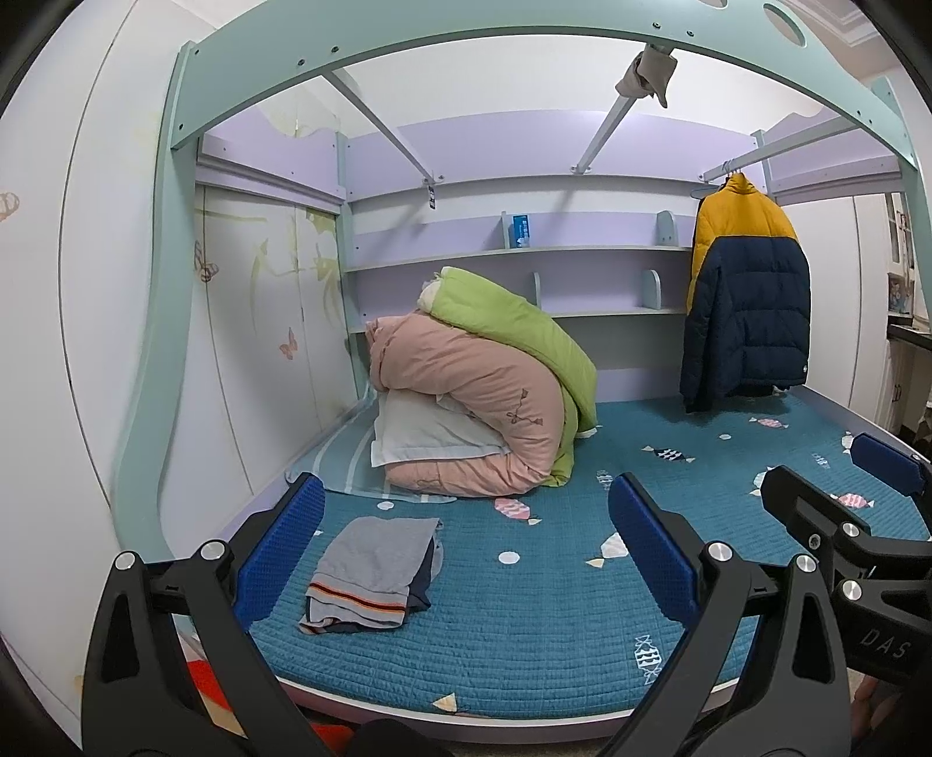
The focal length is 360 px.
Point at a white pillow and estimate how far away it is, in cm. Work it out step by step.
Position in the image: (420, 434)
Opposite edges: (434, 396), (440, 460)
Apparent span = √((440 - 434)² + (460 - 396)²) = 64 px
Physical span ≈ 16.4 cm
Depth = focal length · physical span / apparent span = 360 · 16.4 / 64 = 92.2 cm
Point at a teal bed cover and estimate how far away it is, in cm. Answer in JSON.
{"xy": [525, 612], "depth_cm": 50.7}
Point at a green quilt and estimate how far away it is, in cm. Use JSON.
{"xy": [519, 326], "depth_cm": 95.4}
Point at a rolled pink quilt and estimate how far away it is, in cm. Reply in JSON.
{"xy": [472, 402], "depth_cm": 86.7}
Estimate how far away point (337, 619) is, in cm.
44.5
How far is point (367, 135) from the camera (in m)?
1.197
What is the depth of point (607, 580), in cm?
54.7
